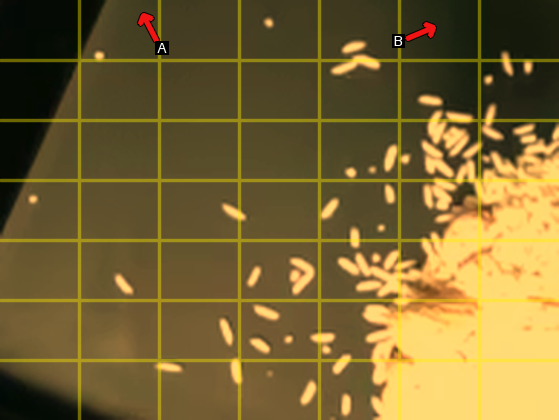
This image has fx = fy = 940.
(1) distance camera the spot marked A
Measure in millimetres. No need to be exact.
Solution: 267
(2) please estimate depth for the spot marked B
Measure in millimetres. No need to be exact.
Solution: 256
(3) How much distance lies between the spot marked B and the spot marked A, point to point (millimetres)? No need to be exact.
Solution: 80
